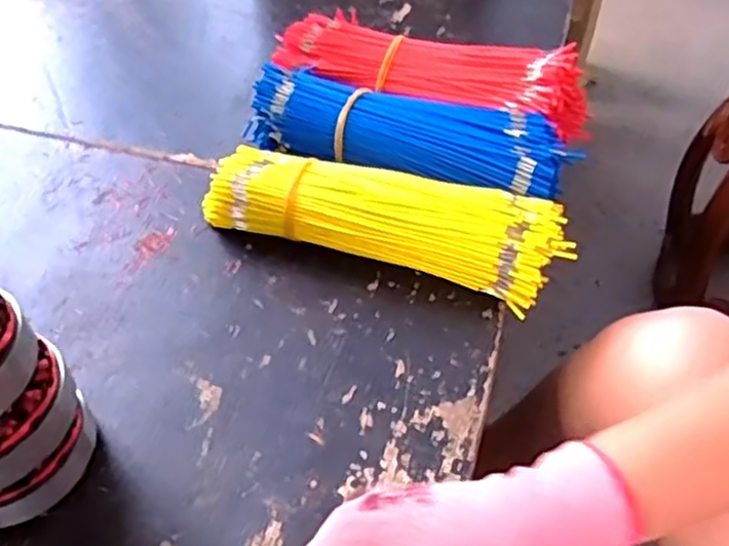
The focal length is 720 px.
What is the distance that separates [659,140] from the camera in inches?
57.22

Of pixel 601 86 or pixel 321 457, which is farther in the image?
pixel 601 86

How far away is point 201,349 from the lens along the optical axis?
468mm

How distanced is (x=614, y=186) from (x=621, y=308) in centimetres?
27.6

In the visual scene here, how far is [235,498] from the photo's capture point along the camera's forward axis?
0.40 meters

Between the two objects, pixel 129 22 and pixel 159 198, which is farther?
pixel 129 22

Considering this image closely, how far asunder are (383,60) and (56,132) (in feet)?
0.93

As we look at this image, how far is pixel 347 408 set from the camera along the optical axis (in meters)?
0.43

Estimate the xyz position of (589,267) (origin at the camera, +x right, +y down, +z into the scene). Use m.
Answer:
(0.375, -0.009, 1.205)

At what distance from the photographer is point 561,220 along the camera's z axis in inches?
18.58

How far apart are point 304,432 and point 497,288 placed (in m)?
0.16

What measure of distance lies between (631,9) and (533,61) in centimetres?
134.9

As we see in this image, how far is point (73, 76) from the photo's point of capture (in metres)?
0.67

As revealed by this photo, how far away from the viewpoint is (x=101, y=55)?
0.70 metres

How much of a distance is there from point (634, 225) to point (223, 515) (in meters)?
1.09

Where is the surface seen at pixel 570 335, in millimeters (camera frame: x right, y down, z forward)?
(316, 95, 1111)

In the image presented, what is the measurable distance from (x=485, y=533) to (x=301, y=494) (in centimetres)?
14.8

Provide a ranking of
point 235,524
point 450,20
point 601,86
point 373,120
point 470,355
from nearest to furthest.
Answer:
point 235,524 < point 470,355 < point 373,120 < point 450,20 < point 601,86

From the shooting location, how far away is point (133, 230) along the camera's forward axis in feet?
1.77

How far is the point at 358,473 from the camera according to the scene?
40.5 cm

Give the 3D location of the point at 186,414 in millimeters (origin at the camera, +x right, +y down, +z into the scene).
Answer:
(-108, 85, 437)

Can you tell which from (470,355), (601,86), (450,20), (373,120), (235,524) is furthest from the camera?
(601,86)
